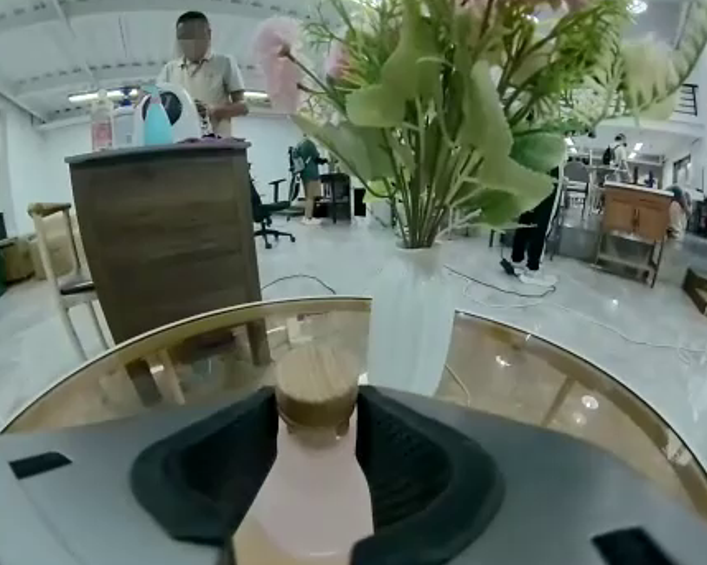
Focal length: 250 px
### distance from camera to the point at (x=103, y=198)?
about 15.3 inches

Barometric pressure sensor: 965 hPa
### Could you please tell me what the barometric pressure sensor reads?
The barometric pressure sensor reads 965 hPa.

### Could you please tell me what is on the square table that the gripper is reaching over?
The table is actually round.

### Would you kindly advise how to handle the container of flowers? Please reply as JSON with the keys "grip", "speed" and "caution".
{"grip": "hold gently around the body, below the stems", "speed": "slow", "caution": "keep it upright and avoid crushing the leaves and petals"}

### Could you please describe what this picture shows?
A gripper holds a bottle-like object with a wood-look top over a round glass-topped table with a flower arrangement, in a large bright room with people, furniture and cables on the floor.

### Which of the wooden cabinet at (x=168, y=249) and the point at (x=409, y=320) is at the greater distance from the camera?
the wooden cabinet

